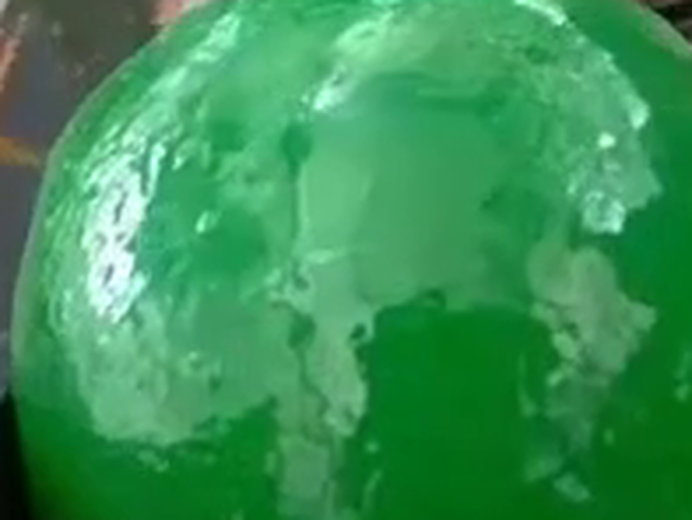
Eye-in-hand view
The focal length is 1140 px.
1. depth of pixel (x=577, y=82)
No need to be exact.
0.08 m
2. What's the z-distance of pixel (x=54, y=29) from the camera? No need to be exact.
0.60 m
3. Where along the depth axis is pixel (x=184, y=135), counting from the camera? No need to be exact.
0.08 m
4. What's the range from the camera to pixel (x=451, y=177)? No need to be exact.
0.07 m
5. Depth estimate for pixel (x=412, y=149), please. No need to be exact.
0.07 m
